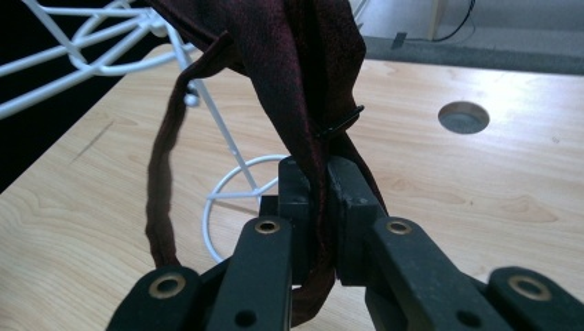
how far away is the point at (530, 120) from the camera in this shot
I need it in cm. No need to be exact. Its depth is about 30 centimeters.
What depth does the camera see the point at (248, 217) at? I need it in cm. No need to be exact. 31 centimeters.
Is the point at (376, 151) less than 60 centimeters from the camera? Yes
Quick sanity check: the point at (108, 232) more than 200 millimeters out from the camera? Yes
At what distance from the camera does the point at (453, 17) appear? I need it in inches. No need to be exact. The camera is 61 inches from the point at (453, 17).
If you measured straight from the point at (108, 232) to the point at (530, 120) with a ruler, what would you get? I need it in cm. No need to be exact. Around 47 centimeters, point to point.
